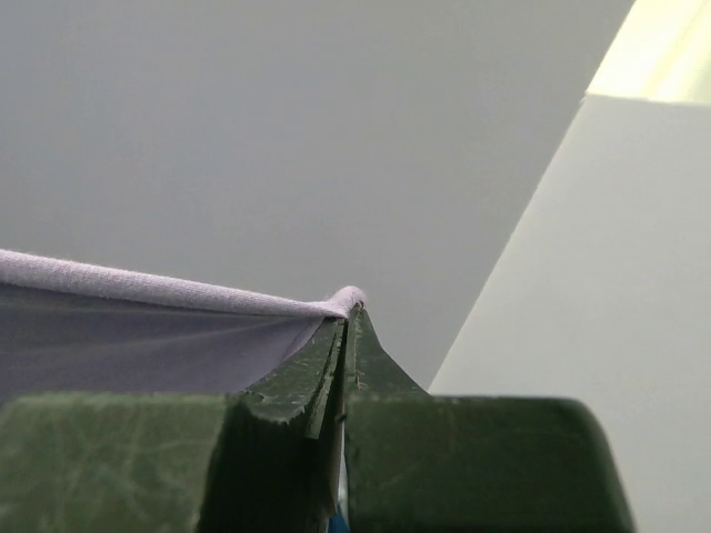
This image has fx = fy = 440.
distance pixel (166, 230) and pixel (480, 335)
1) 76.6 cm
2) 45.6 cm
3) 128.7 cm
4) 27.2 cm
2)
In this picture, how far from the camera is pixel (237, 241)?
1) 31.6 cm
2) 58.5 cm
2)
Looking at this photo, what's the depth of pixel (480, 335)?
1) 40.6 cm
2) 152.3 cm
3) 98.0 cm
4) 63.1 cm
4)
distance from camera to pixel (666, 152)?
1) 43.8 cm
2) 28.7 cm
1)
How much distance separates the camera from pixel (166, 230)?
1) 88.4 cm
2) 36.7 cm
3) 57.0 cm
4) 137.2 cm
3)
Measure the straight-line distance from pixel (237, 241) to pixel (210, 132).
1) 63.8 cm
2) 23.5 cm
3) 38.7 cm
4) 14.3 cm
4)
